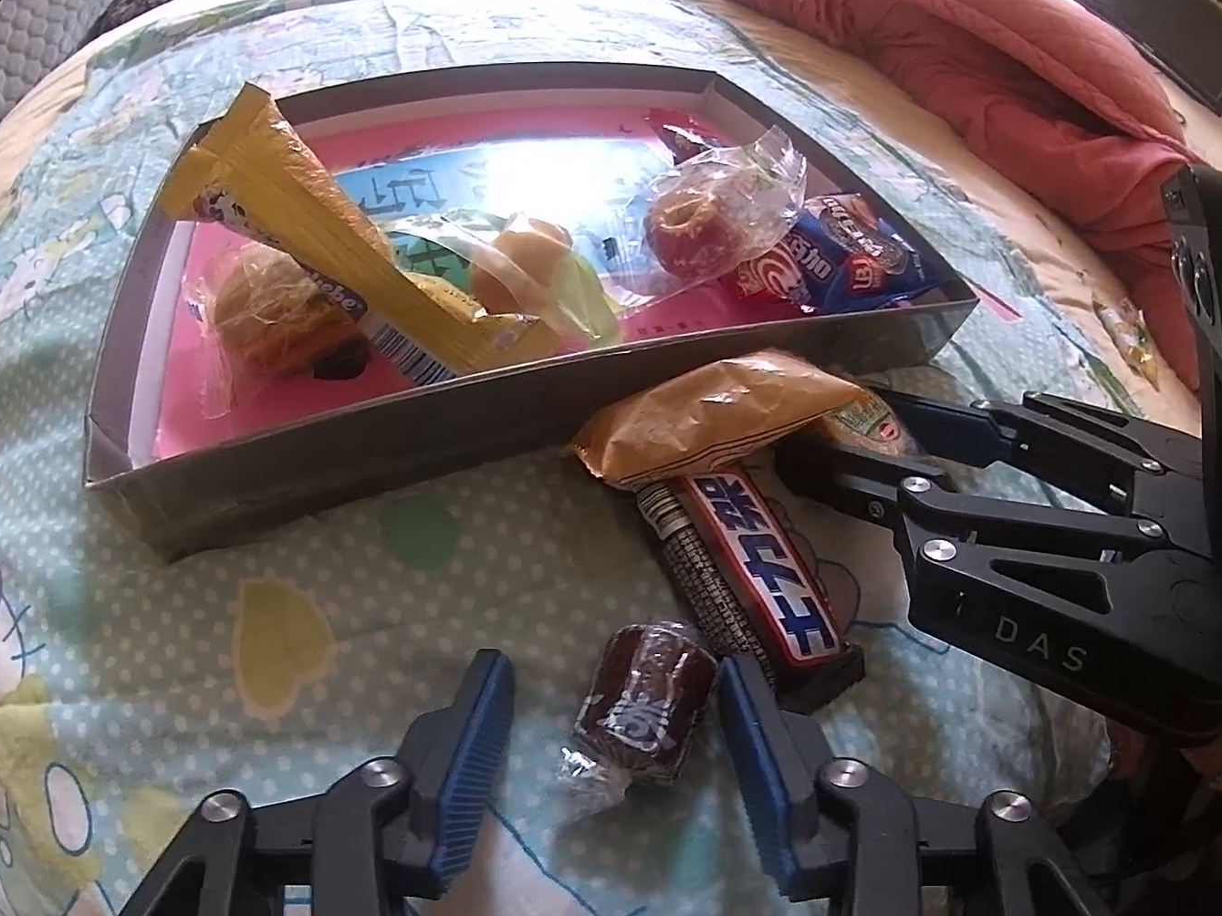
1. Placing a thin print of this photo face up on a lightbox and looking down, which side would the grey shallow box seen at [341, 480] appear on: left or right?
left
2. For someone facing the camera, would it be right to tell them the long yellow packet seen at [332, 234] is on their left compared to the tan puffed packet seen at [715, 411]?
no
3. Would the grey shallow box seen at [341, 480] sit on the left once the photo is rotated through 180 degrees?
no
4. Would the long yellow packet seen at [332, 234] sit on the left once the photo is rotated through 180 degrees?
no
